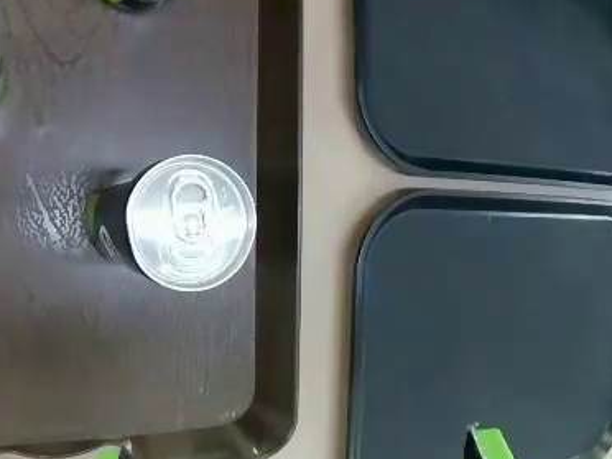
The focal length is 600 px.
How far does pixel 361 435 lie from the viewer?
15.79 inches

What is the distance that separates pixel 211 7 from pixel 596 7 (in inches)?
14.97

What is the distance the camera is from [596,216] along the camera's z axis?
20.10 inches

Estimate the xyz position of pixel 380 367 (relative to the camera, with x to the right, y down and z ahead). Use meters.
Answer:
(0.053, 0.097, 0.410)

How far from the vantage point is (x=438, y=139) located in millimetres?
421

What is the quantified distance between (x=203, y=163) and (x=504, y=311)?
0.324 meters

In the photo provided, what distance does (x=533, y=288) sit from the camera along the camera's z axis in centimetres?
47.6

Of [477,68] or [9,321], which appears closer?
[9,321]

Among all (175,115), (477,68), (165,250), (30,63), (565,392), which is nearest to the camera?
(165,250)

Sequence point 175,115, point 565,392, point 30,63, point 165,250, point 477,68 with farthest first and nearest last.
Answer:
1. point 565,392
2. point 477,68
3. point 175,115
4. point 30,63
5. point 165,250

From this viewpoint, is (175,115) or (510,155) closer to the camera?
(175,115)

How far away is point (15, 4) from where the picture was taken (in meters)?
0.290

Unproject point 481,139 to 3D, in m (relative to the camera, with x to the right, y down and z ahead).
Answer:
(0.134, -0.070, 0.440)

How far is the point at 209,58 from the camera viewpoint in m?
0.342

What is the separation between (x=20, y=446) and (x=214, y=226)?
19.6cm

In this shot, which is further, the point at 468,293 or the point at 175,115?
the point at 468,293

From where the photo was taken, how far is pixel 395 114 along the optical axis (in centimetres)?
40.5

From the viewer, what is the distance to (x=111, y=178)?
0.321 m

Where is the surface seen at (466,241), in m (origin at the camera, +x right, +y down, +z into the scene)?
(0.121, 0.008, 0.439)

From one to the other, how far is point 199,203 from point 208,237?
0.013 metres

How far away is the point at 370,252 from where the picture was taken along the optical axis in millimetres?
399

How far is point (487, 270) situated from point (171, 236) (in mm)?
304

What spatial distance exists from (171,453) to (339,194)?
195 millimetres
